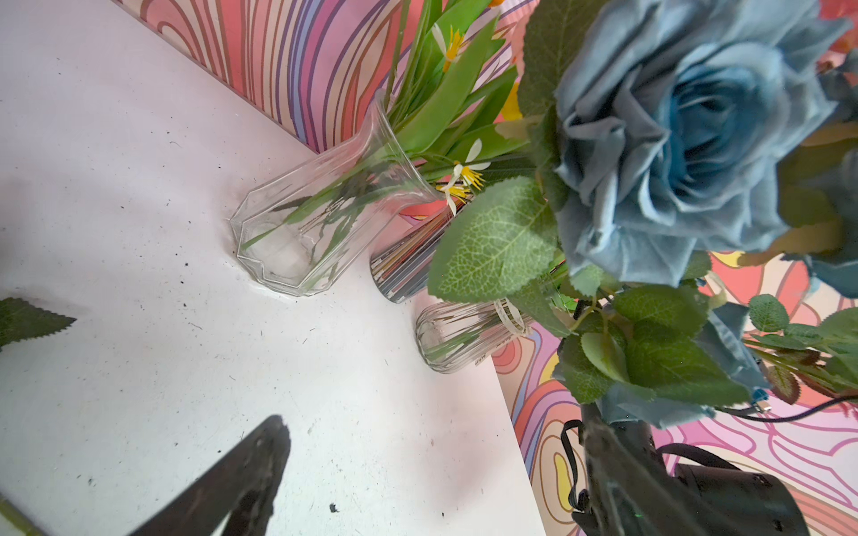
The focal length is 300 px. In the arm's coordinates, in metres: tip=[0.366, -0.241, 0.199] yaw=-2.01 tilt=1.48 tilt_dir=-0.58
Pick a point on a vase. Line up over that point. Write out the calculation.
Vase: at (311, 218)
Where the gripper would land: below the image
Gap right in the image ≈ -0.035 m
Gap up in the image ≈ 0.180 m
Image right, in the arm's axes = (cos(yaw), sin(yaw)) = (cos(-2.01), sin(-2.01)) = (-0.425, -0.905)
Image up, in the arm's axes = (-sin(yaw), cos(yaw)) = (0.905, -0.425)
Move = gap right * image right + gap up * image up = -0.035 * (-0.425, -0.905) + 0.180 * (0.905, -0.425) = (0.178, -0.045) m
Target = tip + move = (0.366, -0.241) + (0.178, -0.045) = (0.544, -0.286) m
Distance to move = sqrt(0.178^2 + (-0.045)^2) = 0.184 m
Lined up before the move (within 0.02 m)? 0.184 >= 0.02, so no
